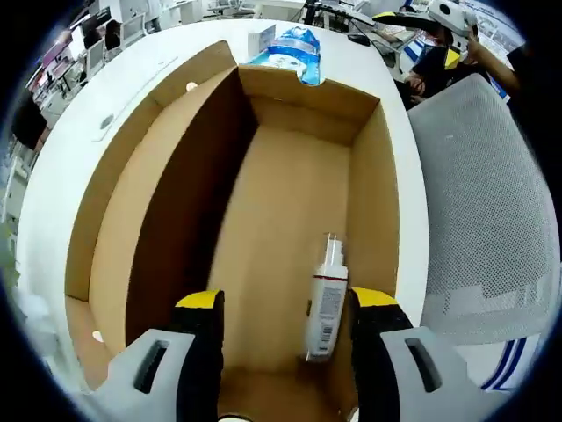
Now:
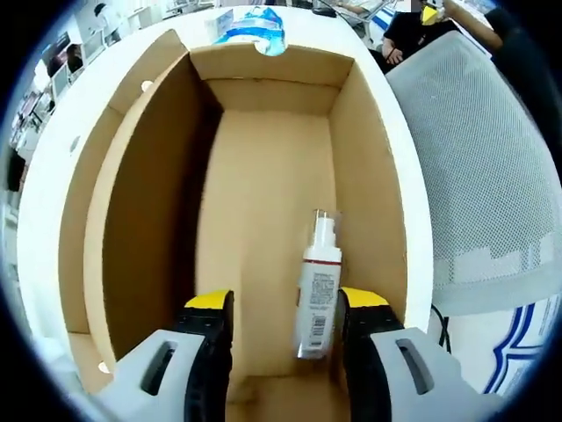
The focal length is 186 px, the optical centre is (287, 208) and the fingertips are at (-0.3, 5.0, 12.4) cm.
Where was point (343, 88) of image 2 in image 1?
[367, 124]
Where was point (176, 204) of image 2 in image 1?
[204, 205]
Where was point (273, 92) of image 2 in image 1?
[305, 117]
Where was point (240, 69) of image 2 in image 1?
[281, 93]
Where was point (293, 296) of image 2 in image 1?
[303, 306]
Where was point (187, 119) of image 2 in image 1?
[227, 128]
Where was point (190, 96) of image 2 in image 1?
[231, 106]
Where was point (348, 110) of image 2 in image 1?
[367, 145]
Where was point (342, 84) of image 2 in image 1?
[366, 120]
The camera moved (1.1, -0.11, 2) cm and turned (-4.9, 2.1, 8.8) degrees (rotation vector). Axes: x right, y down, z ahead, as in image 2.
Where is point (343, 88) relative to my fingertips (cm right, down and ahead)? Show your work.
Match in image 1: (367, 124)
Lens distortion: too large to triangulate
Estimated depth: about 14.9 cm
Right of the camera: about 5.5 cm
Down from the camera: about -11.9 cm
From the fingertips = (right, down, depth) - fingertips = (5.5, -11.9, 14.9) - (-0.3, 5.0, 12.4) = (5.8, -16.9, 2.5) cm
Between the fingers? no
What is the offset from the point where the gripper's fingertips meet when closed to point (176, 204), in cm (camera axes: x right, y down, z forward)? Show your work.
Match in image 1: (204, 205)
Lens distortion: too large to triangulate
Estimated depth: about 13.7 cm
Right of the camera: about -9.4 cm
Down from the camera: about -0.4 cm
From the fingertips = (right, down, depth) - fingertips = (-9.4, -0.4, 13.7) - (-0.3, 5.0, 12.4) = (-9.1, -5.4, 1.3) cm
Between the fingers? no
